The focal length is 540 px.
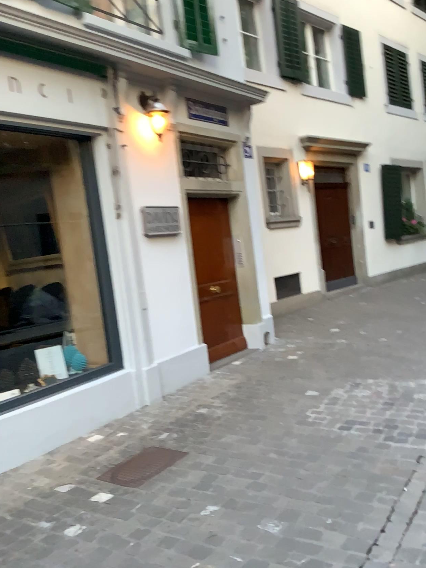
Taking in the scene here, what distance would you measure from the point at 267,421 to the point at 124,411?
1278 millimetres

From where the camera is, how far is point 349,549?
7.80ft

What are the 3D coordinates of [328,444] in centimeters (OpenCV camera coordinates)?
(74, 102, 349)

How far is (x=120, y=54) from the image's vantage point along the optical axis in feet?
14.3

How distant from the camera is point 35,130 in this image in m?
4.32

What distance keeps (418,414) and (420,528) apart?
4.83 feet

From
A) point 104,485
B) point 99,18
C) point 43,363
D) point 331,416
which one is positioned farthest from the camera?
point 43,363

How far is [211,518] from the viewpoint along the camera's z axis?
2768mm

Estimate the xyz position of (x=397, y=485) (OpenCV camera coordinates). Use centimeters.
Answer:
(98, 106, 288)

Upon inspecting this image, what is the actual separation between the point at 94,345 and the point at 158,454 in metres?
1.52

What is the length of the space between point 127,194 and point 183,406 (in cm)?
189

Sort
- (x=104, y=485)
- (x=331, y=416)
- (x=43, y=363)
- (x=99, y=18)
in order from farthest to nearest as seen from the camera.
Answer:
(x=43, y=363)
(x=99, y=18)
(x=331, y=416)
(x=104, y=485)

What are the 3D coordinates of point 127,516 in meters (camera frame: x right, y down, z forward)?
(-0.45, 1.22, 2.89)

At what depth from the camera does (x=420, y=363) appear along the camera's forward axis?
16.4 feet

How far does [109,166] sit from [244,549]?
326 centimetres

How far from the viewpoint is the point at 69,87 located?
4251 mm

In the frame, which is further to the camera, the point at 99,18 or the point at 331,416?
the point at 99,18

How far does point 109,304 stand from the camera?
4.70 meters

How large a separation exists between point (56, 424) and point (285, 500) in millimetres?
1961

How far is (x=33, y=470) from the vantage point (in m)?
3.65

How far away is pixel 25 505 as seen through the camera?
3.14 m
